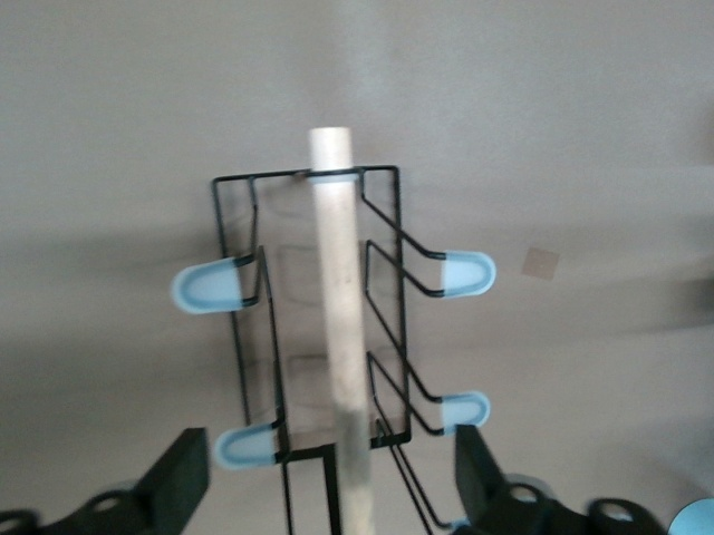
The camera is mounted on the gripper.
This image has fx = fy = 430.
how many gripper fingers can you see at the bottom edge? There are two gripper fingers.
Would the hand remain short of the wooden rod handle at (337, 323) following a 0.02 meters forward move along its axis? yes
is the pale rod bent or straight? The rod is straight.
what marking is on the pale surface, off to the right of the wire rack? a small brownish square patch
